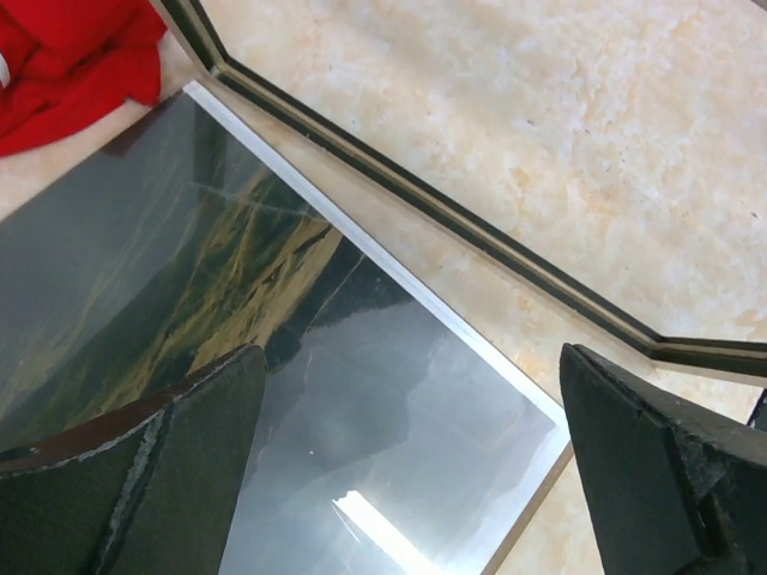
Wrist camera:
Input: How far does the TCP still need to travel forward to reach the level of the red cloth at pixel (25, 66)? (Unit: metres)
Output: About 0.239 metres.
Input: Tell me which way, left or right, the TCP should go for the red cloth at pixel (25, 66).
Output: Left for the red cloth at pixel (25, 66).
